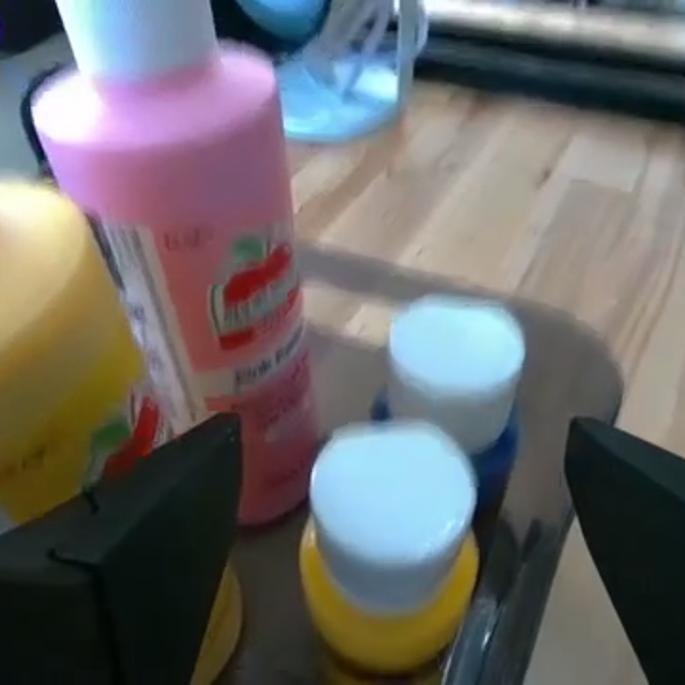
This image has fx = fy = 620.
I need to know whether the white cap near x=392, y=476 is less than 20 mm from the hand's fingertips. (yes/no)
Yes.
